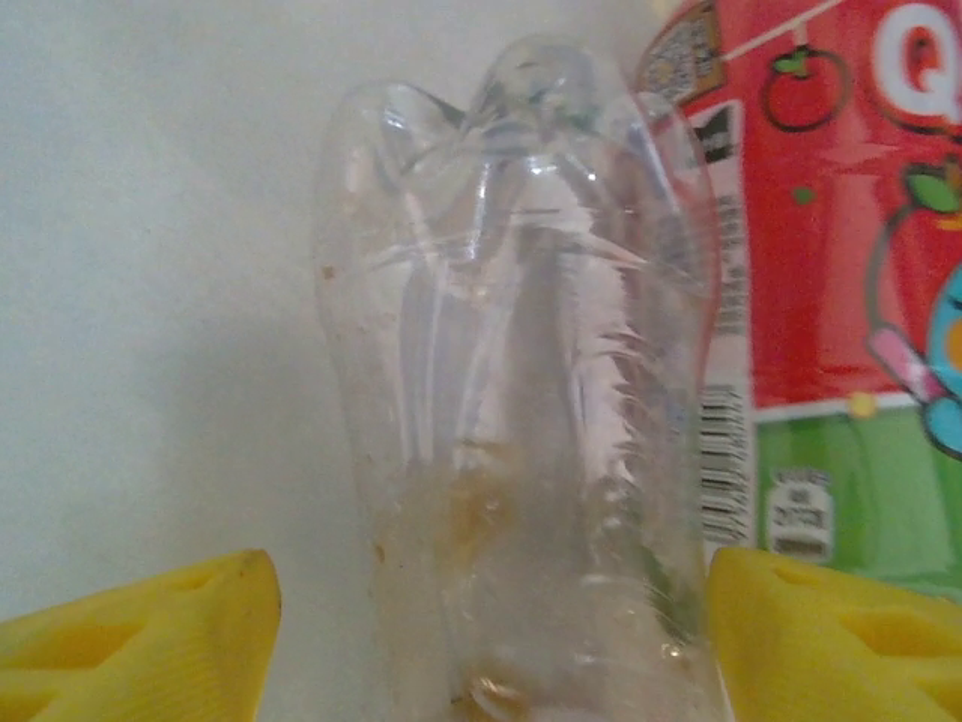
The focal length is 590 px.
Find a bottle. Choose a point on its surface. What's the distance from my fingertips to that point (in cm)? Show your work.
Where the fingertips would meet: pixel (491, 580), depth ≈ 9.4 cm
Bottle: pixel (516, 247), depth ≈ 10.7 cm
Forward = object depth - fingertip depth = 10.7 - 9.4 = 1.3 cm
Right of the fingertips ≈ 0.5 cm
Down from the fingertips ≈ -5.5 cm
Total distance = √(forward² + right² + down²) = √(1.3² + 0.5² + (-5.5)²) = 5.7 cm
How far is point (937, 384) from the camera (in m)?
0.089
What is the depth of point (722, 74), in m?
0.102
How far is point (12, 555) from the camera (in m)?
0.095
